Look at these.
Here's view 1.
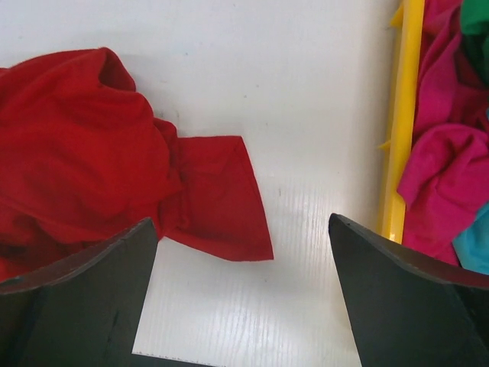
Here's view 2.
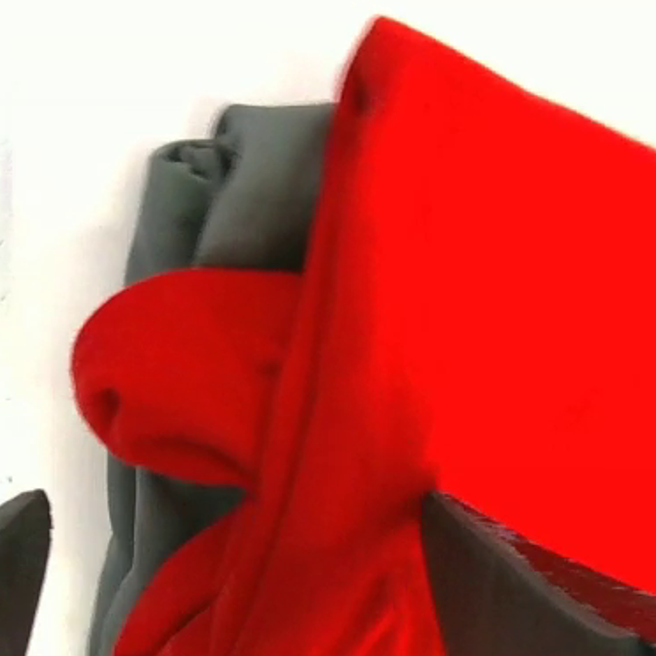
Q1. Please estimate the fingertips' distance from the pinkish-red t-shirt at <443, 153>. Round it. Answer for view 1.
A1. The distance from the fingertips to the pinkish-red t-shirt at <443, 153> is 17 centimetres.

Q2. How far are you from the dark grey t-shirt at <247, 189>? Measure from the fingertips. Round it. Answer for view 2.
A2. The dark grey t-shirt at <247, 189> is located 7 centimetres from the end effector's fingertips.

